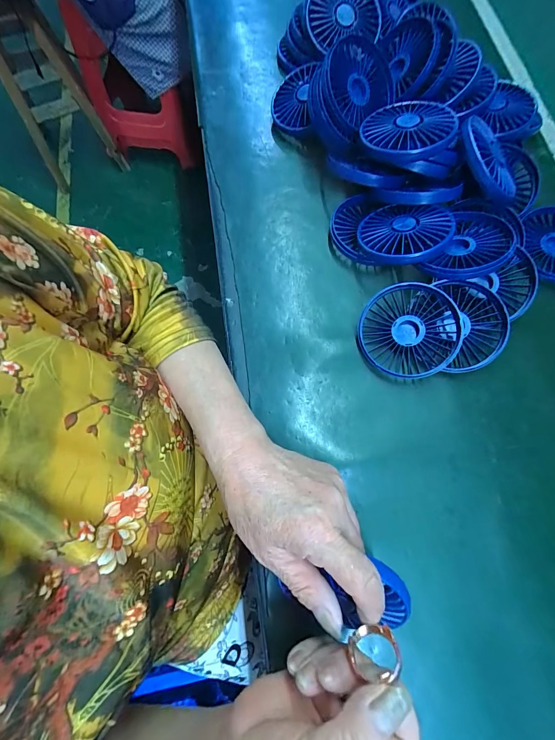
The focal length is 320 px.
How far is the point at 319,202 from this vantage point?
1.202 feet

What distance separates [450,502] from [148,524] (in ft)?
0.78

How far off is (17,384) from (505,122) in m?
0.52

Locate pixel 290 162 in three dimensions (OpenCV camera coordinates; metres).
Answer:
(0.015, -0.251, 0.385)

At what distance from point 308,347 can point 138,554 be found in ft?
0.70

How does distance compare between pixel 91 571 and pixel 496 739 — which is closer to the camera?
pixel 91 571

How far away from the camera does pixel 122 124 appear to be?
107.2 cm

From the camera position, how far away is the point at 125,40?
0.84 metres

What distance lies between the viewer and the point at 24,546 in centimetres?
15.2

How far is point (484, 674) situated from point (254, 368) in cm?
29.3

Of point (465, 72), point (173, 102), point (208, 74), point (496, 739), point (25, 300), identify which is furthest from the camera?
point (173, 102)

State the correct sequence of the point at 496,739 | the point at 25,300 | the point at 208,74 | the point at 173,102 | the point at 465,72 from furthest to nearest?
1. the point at 173,102
2. the point at 208,74
3. the point at 465,72
4. the point at 496,739
5. the point at 25,300

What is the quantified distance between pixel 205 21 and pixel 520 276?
1.850 feet

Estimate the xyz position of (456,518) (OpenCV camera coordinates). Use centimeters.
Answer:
(14.9, 12.4, 26.7)

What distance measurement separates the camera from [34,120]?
92.4cm

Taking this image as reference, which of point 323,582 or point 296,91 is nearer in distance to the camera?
point 323,582

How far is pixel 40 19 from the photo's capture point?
2.376 ft

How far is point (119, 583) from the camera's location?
18.4 cm

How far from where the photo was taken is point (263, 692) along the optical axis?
0.20 meters

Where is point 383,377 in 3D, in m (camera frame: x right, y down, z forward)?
(0.101, 0.007, 0.303)

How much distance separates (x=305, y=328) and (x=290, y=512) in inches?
7.17

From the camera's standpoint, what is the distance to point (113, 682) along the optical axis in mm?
183

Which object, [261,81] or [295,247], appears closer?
[295,247]
